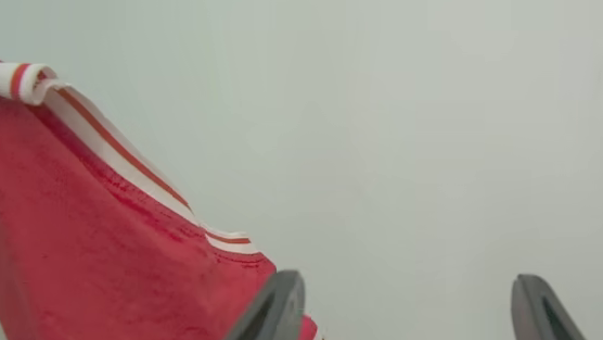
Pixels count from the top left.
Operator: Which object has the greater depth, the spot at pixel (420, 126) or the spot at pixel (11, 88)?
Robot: spot at pixel (420, 126)
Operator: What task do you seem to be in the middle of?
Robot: I seem to be handling a piece of fabric, perhaps to hang or fold it.
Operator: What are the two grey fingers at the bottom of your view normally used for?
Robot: They are normally used for gripping and holding objects.
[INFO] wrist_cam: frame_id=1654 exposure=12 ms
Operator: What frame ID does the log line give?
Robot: The frame ID is 1654.
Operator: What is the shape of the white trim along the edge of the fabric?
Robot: It is a long, narrow band that slopes down from left to right.
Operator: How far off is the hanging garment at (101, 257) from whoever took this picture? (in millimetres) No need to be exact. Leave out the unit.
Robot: 224
